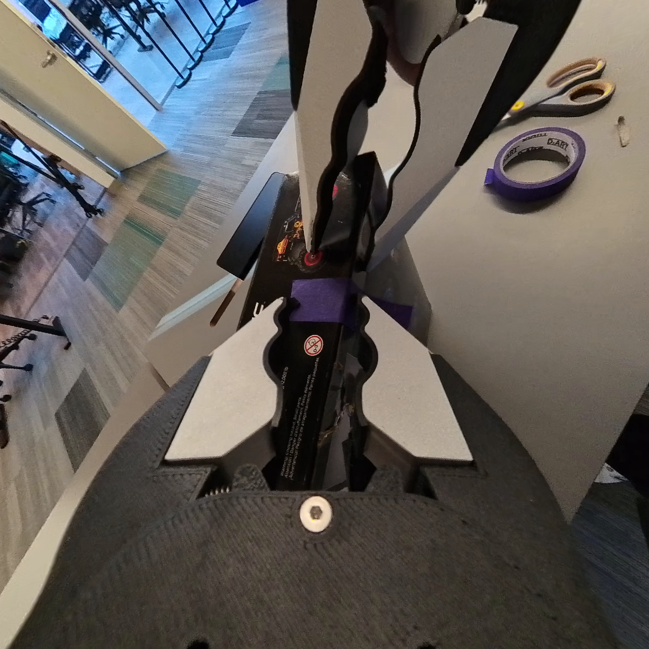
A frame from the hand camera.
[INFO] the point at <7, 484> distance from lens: 87.0 in
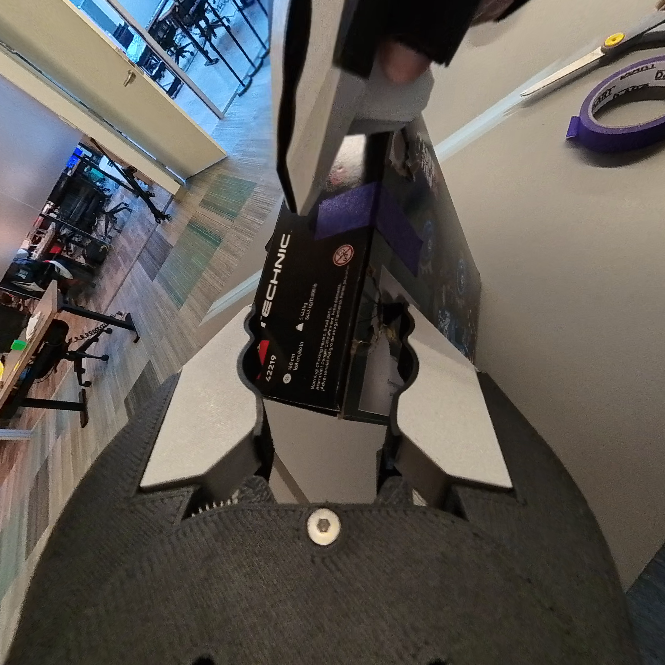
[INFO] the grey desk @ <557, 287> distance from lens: 12.0 in
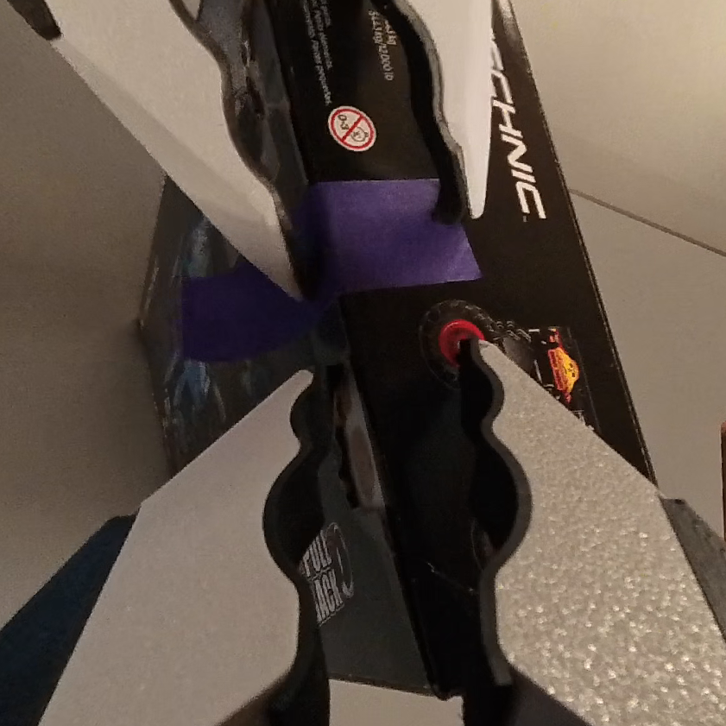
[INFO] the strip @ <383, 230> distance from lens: 6.1 in
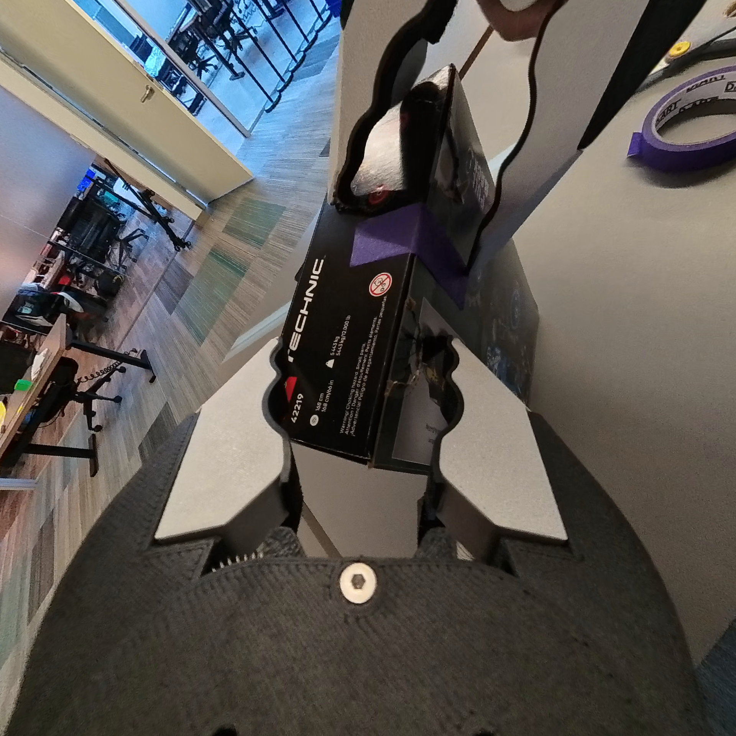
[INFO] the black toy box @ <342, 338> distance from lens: 5.2 in
